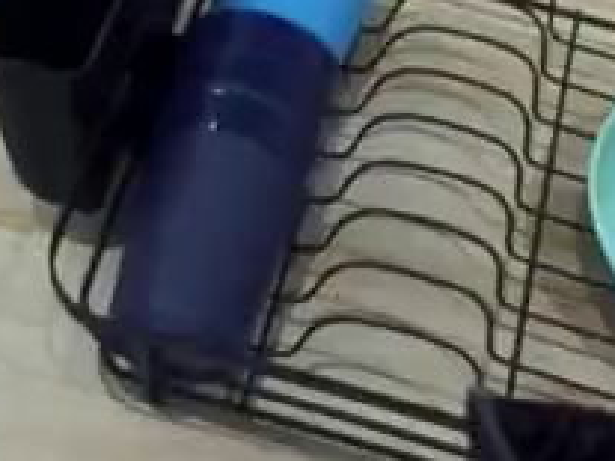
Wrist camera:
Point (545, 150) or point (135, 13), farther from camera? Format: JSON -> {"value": "point (545, 150)"}
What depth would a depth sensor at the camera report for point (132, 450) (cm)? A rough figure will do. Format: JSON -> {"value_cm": 45}
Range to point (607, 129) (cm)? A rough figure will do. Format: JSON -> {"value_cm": 52}
